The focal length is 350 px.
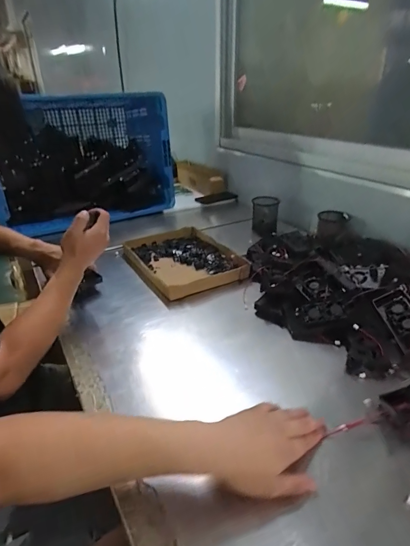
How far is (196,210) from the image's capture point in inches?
53.78

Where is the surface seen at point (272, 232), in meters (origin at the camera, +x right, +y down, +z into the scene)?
(0.212, -0.129, 1.104)

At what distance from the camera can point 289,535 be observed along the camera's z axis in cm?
36.9

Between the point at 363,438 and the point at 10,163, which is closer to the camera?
the point at 363,438

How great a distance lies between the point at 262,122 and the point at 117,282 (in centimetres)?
114.3

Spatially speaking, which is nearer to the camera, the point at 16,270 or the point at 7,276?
the point at 16,270

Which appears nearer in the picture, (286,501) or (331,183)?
(286,501)

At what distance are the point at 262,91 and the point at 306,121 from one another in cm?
32.3

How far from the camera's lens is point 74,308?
0.76m

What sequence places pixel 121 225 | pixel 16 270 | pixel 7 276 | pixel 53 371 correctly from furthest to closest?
pixel 7 276 > pixel 16 270 > pixel 121 225 > pixel 53 371

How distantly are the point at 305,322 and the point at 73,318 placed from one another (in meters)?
0.46

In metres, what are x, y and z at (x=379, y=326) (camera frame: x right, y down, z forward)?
(0.355, 0.109, 0.709)

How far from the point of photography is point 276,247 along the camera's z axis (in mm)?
936

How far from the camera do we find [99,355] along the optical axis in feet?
2.03

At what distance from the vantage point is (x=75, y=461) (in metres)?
0.37

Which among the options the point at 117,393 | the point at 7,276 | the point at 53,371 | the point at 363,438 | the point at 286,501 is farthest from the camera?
the point at 7,276

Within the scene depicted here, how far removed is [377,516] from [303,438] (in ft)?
0.35

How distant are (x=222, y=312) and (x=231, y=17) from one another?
40.86 inches

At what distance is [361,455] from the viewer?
44.7cm

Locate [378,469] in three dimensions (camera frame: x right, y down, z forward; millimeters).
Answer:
(213, 242, 429)

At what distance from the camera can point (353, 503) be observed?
39.6 cm

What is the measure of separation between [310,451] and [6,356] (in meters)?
0.46

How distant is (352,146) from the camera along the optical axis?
0.96 meters
